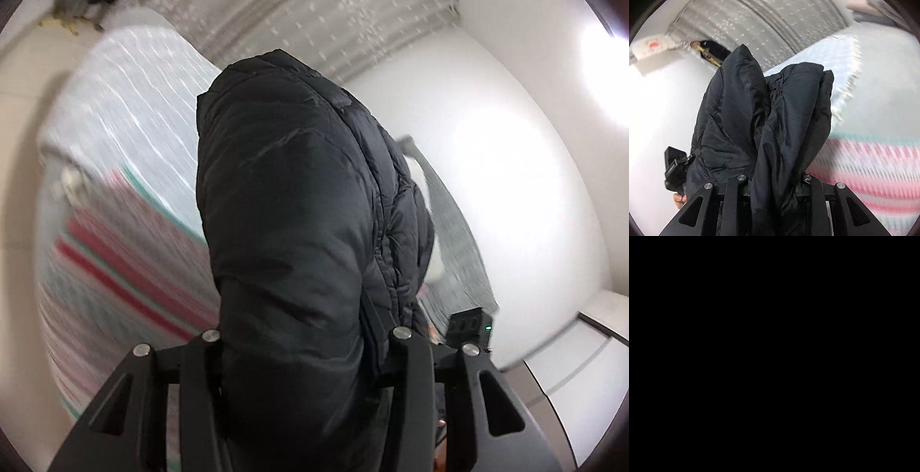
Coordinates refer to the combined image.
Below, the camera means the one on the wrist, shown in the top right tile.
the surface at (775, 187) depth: 0.080 metres.
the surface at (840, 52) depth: 0.438 metres.
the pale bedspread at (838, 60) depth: 0.418 metres.
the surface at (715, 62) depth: 1.335 metres.
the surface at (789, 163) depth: 0.088 metres.
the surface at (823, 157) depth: 0.245 metres.
